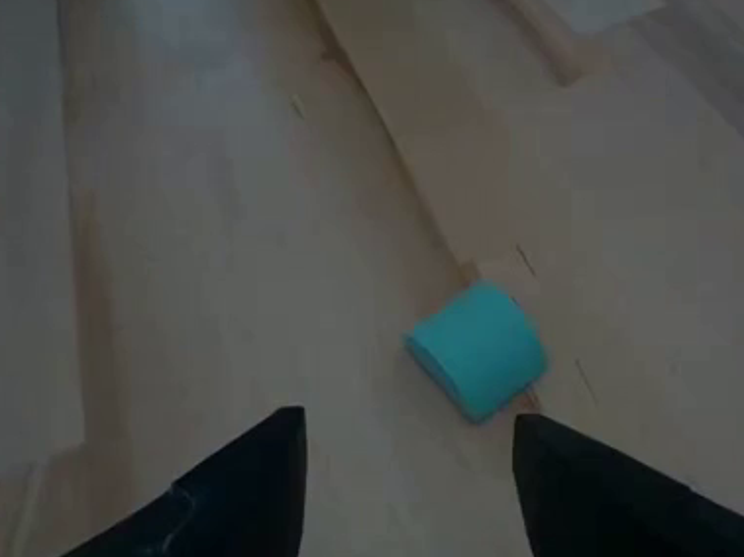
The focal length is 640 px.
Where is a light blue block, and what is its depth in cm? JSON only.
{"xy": [479, 352], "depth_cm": 18.6}
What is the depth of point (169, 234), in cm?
25.8
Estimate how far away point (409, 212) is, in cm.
24.0
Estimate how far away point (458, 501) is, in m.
0.18
